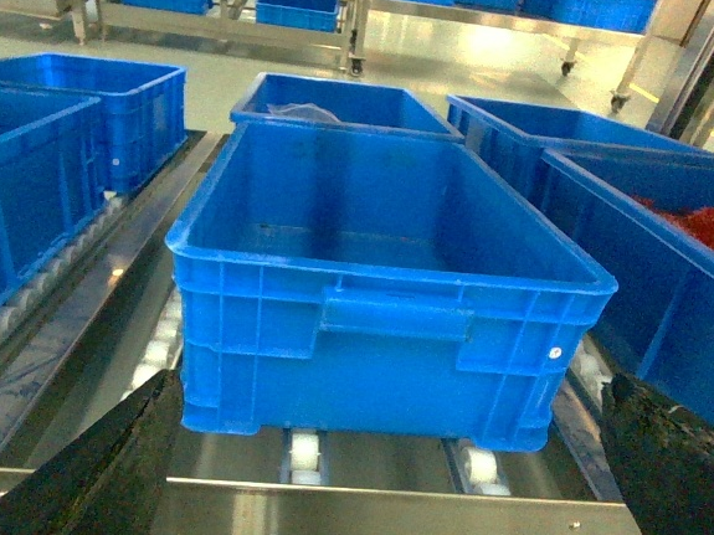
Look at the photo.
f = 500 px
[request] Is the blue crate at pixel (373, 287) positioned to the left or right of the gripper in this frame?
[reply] right
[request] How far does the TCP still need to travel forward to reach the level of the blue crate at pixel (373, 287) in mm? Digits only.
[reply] 200
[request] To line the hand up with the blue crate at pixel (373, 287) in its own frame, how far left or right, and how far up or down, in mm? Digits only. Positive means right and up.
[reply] (19, -121)
